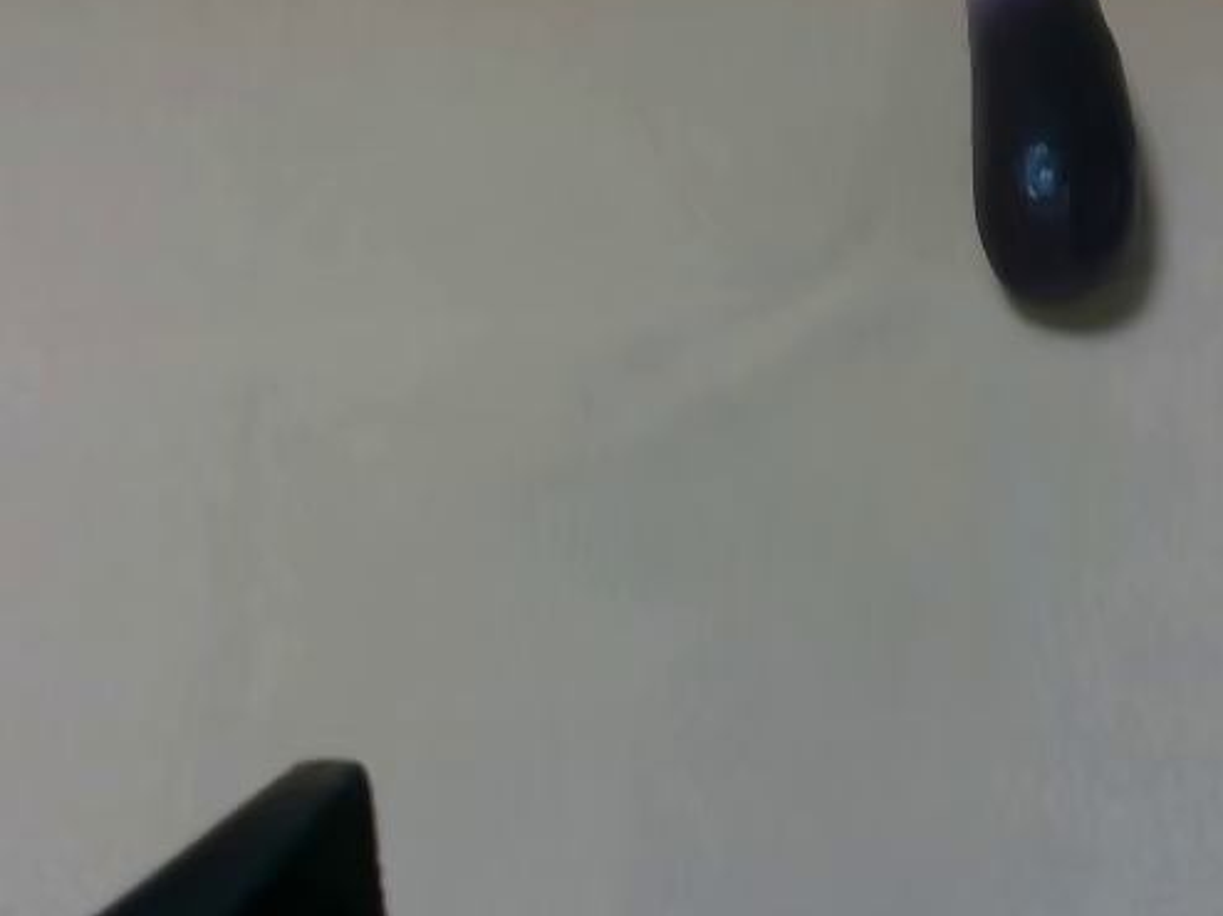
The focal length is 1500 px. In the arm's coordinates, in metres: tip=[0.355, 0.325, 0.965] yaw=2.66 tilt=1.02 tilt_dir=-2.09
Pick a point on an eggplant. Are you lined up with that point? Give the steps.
Eggplant: pixel (1053, 117)
Going straight down, the gripper lands: below the picture
Error right in the picture ~ 0.063 m
Error up in the picture ~ 0.227 m
Picture right, in the arm's axes = (cos(yaw), sin(yaw)) = (cos(2.66), sin(2.66)) = (-0.886, 0.463)
Picture up, in the arm's axes = (-sin(yaw), cos(yaw)) = (-0.463, -0.886)
Move = error right * picture right + error up * picture up = 0.063 * (-0.886, 0.463) + 0.227 * (-0.463, -0.886) = (-0.161, -0.172) m
Goal = tip + move = (0.355, 0.325) + (-0.161, -0.172) = (0.194, 0.153) m
Distance to move = sqrt((-0.161)**2 + (-0.172)**2) = 0.236 m
Lined up (within 0.02 m)? 0.236 >= 0.02, so no
